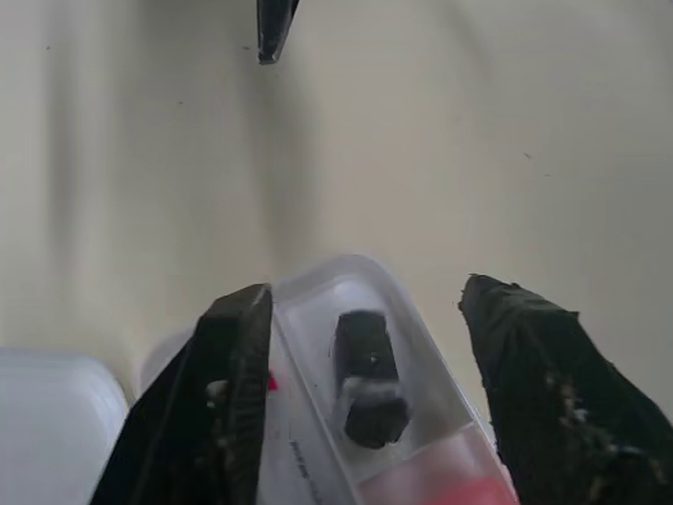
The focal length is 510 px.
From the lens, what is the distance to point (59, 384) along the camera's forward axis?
13.2cm

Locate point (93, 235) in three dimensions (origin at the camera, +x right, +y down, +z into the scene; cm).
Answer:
(-9.0, -0.6, 18.5)

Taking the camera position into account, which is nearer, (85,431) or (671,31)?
(85,431)

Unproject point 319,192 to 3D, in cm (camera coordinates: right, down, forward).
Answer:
(-0.6, -2.1, 17.8)

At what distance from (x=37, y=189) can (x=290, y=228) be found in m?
0.106

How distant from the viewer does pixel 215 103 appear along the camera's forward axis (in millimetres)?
199

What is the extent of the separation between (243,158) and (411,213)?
6.6 cm

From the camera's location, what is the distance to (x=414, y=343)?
15.2 cm

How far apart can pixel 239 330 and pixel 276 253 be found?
9.6cm

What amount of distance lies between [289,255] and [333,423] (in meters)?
0.056

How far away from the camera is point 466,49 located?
0.190 m

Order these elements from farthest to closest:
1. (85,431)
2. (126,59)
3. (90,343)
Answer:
(126,59) > (90,343) > (85,431)

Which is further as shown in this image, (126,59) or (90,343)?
(126,59)

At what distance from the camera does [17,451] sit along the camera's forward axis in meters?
0.112

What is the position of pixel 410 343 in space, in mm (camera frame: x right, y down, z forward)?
(22, 27, 152)

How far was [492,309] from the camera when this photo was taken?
90mm

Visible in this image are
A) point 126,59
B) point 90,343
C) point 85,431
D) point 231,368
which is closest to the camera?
point 231,368

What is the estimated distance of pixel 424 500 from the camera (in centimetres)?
13.3

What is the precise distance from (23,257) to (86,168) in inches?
1.61

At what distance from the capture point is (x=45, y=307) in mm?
177

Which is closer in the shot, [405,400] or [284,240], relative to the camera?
[405,400]

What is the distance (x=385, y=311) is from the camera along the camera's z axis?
0.515 feet

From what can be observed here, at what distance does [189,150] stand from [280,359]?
89 millimetres
